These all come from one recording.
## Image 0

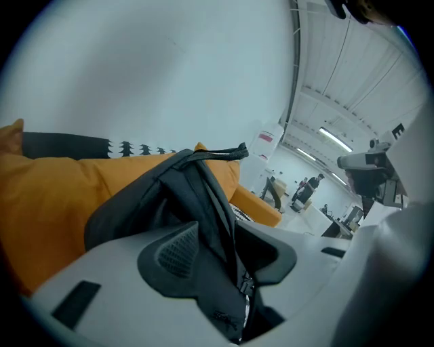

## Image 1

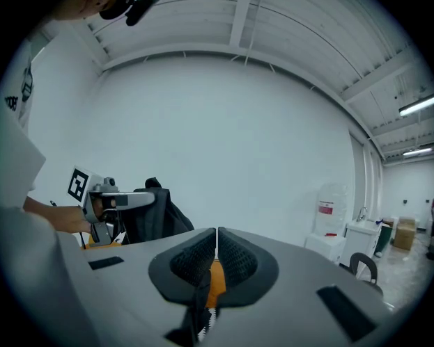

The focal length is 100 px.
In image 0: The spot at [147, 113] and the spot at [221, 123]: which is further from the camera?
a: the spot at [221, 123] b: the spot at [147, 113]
a

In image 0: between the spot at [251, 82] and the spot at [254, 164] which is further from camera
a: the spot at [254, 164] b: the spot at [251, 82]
a

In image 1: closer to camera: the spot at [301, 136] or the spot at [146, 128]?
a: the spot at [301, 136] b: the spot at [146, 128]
b

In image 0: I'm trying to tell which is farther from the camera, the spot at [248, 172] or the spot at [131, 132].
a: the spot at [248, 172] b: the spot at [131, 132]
a

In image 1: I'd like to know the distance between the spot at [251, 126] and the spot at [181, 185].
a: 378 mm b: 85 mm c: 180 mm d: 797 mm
d

